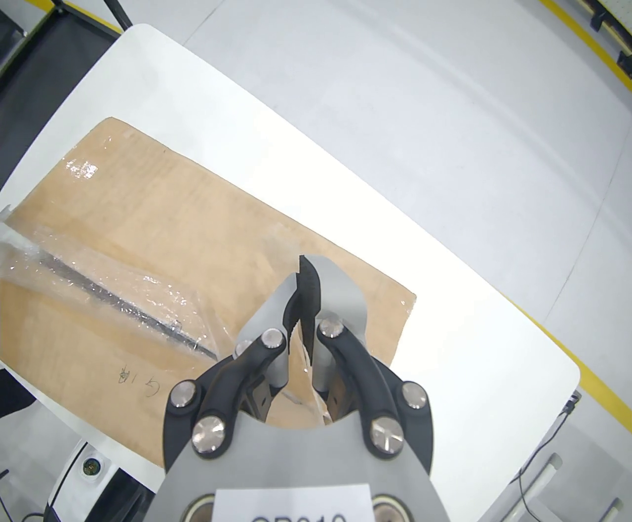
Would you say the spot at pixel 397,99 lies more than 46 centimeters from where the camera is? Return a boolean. True
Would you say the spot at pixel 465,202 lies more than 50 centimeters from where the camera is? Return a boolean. True
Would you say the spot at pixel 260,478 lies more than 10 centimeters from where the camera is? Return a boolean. False
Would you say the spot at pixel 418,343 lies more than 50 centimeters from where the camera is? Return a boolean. False
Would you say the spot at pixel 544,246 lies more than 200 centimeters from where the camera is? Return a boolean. False
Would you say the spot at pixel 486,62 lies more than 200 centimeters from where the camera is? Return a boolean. False
